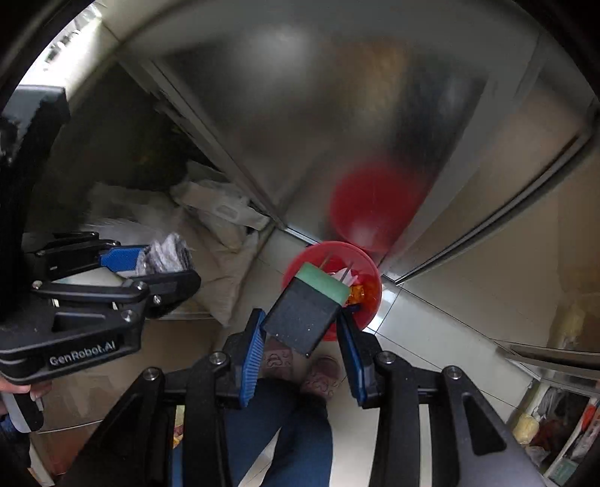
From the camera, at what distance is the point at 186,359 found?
0.545 m

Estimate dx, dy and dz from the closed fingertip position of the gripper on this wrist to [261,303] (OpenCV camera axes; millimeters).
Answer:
(-127, 116, 572)

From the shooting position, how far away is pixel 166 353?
0.470 metres

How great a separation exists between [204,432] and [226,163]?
36.4 centimetres

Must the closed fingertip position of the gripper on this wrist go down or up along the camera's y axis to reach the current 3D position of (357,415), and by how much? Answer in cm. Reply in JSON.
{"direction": "down", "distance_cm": 46.4}

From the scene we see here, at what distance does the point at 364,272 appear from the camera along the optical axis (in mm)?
501

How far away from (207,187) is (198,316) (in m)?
0.331

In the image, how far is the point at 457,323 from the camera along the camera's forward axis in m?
0.586

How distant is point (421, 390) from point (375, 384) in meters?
0.018

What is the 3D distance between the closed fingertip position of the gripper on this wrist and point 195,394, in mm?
81

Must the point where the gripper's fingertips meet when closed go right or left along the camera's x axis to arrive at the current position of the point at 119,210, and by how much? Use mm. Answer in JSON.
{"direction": "left", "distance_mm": 365}

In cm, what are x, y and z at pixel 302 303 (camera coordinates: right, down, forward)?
(0.1, 2.4, 11.3)

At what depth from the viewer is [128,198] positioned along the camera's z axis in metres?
0.364

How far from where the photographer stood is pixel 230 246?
578mm

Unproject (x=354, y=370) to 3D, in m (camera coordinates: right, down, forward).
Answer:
(0.020, 0.043, 0.076)

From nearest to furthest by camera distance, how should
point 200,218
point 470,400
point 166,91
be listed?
1. point 470,400
2. point 166,91
3. point 200,218

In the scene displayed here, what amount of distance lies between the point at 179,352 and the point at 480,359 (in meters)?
0.952

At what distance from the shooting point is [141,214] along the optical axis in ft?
1.233

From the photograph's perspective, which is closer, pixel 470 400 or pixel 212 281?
pixel 470 400

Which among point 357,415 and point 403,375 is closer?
point 403,375

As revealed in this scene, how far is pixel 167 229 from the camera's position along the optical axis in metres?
0.417

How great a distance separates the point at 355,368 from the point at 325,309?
4.0cm

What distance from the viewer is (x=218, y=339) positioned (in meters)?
0.689

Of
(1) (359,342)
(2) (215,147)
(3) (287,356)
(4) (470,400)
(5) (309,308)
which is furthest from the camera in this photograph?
(3) (287,356)

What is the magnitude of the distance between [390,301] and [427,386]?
0.630 meters

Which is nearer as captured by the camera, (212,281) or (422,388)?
(422,388)

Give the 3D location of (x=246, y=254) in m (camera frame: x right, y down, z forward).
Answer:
(-0.147, 0.000, 0.605)
